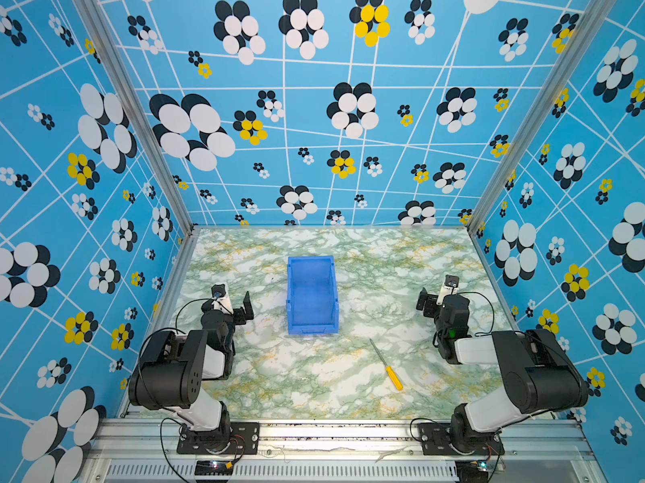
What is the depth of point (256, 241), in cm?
118.4
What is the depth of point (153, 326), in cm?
100.6
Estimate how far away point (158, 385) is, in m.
0.45
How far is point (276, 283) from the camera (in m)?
1.06
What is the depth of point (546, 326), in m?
0.88
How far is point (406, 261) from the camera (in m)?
1.11
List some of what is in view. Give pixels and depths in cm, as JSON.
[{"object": "blue plastic bin", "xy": [311, 292], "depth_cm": 102.7}]
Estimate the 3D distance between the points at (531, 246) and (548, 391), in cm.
63.7
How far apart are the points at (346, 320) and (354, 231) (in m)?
0.41
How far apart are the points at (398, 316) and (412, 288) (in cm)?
12.5
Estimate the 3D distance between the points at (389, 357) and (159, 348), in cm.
64.2
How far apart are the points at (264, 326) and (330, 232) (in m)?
0.47
